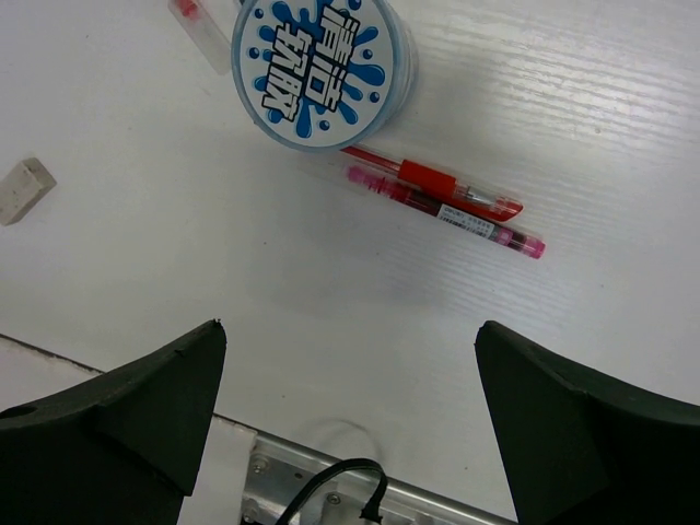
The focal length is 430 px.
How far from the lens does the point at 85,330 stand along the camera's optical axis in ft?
1.077

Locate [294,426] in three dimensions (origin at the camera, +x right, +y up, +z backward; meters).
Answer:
(-0.047, -0.117, -0.318)

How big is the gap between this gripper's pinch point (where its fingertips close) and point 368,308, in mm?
118

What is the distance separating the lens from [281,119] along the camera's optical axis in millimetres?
162

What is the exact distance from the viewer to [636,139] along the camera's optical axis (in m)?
0.200

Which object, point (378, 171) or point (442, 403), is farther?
point (442, 403)

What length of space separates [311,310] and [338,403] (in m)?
0.073

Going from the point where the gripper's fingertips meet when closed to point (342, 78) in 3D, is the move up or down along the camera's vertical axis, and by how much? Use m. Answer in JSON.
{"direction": "up", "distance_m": 0.089}

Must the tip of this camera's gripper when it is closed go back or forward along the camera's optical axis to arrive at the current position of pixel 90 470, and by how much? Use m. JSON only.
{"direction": "back", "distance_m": 0.077}

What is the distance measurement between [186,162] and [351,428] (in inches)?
8.21

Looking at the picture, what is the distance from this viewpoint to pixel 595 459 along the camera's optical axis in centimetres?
7.7

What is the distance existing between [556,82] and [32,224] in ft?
1.122

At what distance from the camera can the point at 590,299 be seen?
233 mm

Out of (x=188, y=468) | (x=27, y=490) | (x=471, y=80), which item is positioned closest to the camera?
(x=27, y=490)

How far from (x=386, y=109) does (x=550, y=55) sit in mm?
96

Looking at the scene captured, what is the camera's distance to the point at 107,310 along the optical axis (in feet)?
1.033

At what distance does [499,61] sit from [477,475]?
0.260 metres

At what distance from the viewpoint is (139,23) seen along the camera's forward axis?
0.230m

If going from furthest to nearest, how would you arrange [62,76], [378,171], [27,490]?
[62,76] → [378,171] → [27,490]

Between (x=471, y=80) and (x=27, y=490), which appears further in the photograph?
(x=471, y=80)

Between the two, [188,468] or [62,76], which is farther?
[62,76]

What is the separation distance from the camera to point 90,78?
0.248m

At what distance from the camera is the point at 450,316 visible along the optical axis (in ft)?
0.839

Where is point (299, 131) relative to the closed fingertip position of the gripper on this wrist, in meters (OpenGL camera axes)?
(-0.020, 0.073, -0.014)

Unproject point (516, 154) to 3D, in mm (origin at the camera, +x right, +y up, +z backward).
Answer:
(79, 56, -214)

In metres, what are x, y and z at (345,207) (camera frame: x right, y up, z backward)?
(-0.007, 0.034, -0.244)
